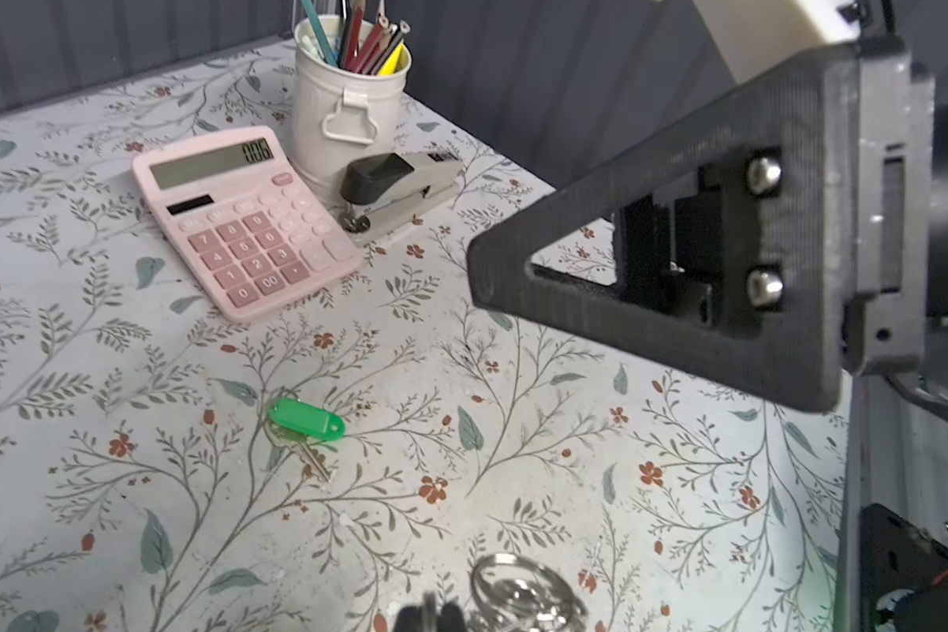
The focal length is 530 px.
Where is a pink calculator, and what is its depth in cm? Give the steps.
Position in the image: (260, 242)
Edges: (189, 138), (301, 298)
Apparent size = √((301 - 189)² + (298 - 138)²) = 195 px
True size ≈ 15.2 cm
Distance = focal length · true size / apparent size = 530 · 15.2 / 195 = 41.3 cm
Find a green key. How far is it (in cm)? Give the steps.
Position in the image: (307, 420)
Edges: (271, 407), (344, 432)
Apparent size = √((344 - 271)² + (432 - 407)²) = 77 px
True size ≈ 4.7 cm
Distance = focal length · true size / apparent size = 530 · 4.7 / 77 = 32.4 cm
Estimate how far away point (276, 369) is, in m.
0.355
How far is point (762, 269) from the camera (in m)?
0.111
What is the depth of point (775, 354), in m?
0.111
